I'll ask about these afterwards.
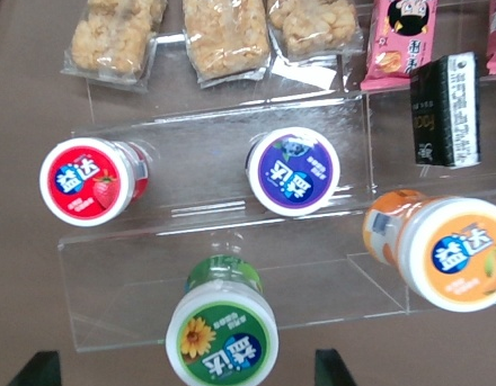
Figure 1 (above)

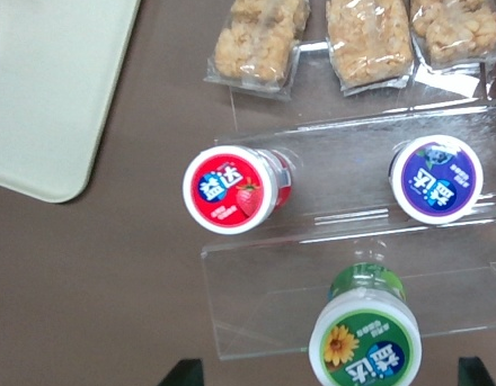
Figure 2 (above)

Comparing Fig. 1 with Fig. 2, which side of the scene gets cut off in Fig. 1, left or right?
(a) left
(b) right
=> a
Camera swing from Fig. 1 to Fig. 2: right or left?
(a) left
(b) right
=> a
